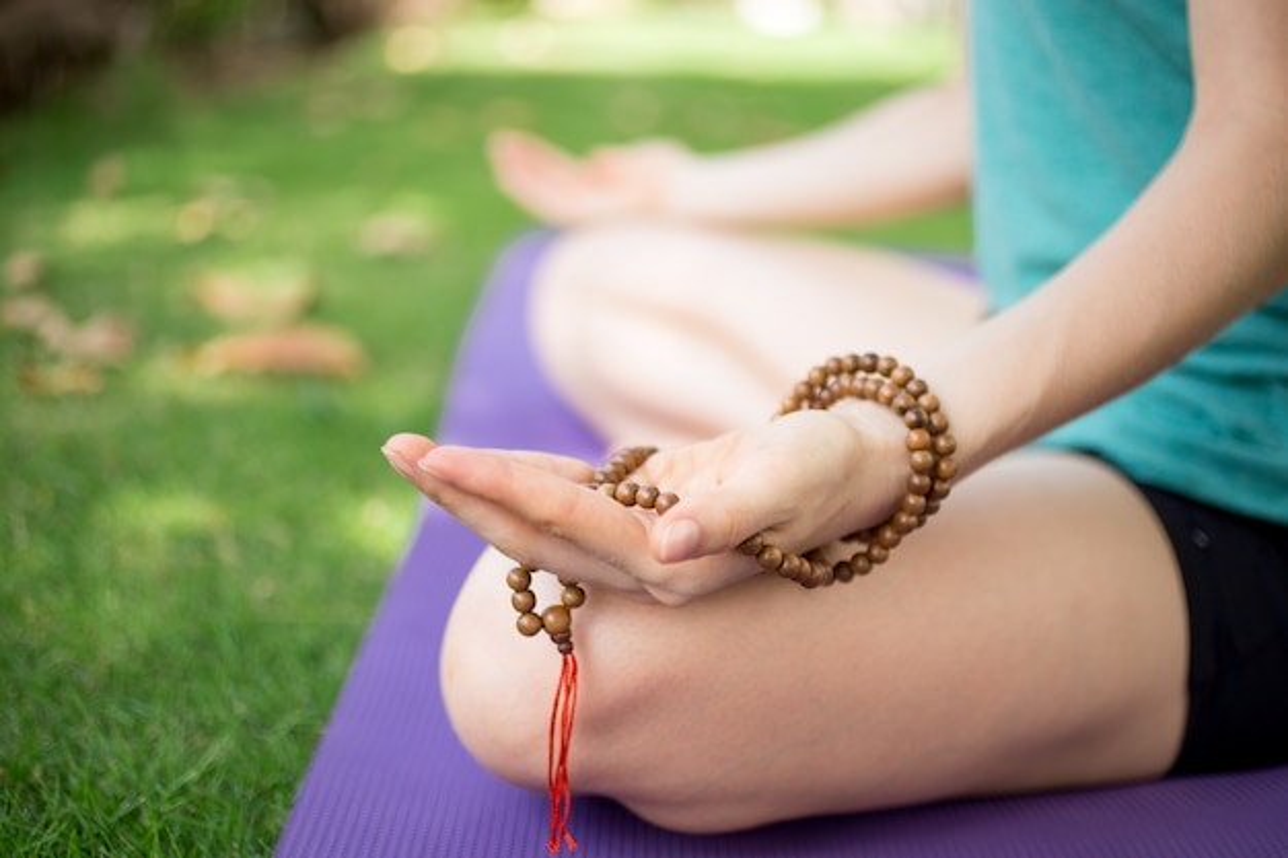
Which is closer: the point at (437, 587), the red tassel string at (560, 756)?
The red tassel string at (560, 756)
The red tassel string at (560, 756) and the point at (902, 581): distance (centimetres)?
13.3 centimetres
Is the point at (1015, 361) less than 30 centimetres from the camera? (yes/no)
No
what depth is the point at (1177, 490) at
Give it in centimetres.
74.0 centimetres
